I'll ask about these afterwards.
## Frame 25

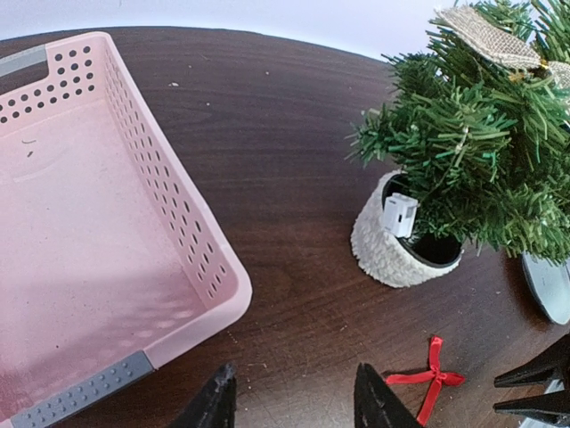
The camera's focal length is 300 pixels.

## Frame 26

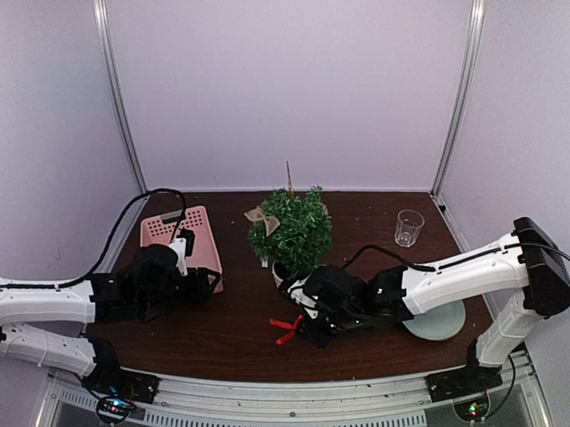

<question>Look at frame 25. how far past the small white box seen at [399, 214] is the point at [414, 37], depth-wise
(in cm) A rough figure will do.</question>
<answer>about 38cm</answer>
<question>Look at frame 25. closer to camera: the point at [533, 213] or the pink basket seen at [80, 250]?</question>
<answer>the point at [533, 213]</answer>
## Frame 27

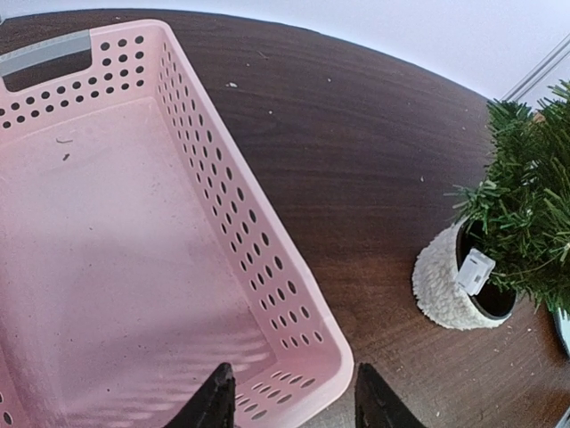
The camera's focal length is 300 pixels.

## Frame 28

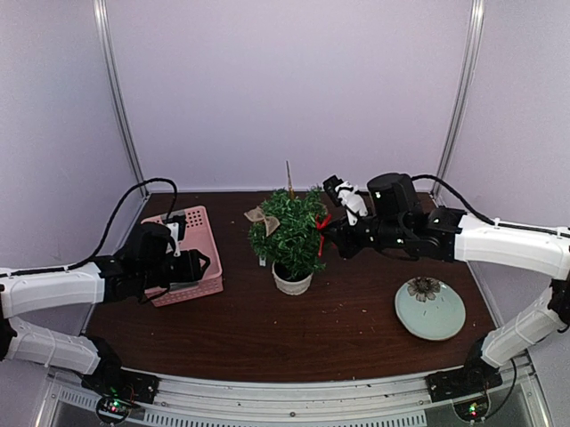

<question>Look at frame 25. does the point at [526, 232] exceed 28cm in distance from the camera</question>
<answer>no</answer>
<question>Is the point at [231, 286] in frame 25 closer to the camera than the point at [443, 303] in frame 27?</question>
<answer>yes</answer>
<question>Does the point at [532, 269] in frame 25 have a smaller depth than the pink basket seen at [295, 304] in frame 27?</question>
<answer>no</answer>
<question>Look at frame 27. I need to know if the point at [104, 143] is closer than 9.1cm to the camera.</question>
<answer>no</answer>
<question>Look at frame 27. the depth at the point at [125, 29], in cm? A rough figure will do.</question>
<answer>about 18cm</answer>
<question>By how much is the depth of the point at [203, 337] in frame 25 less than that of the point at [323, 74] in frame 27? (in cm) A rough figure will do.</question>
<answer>24cm</answer>
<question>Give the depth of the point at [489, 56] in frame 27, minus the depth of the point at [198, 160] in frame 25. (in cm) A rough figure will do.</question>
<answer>24cm</answer>
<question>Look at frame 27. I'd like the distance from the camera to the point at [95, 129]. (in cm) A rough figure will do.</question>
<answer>about 22cm</answer>
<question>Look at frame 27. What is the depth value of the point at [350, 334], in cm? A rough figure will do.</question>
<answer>about 23cm</answer>
